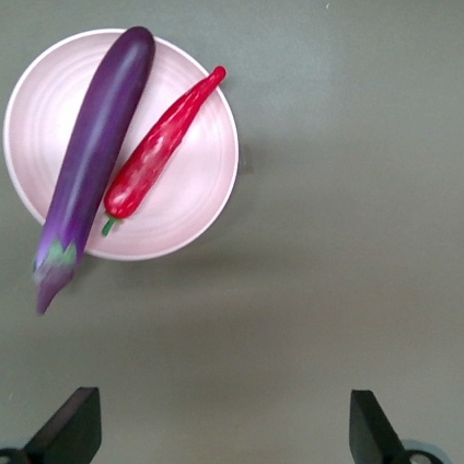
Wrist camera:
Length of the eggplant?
About 247 millimeters.

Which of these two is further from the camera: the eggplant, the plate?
Probably the plate.

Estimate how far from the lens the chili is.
Maybe 376 millimeters.

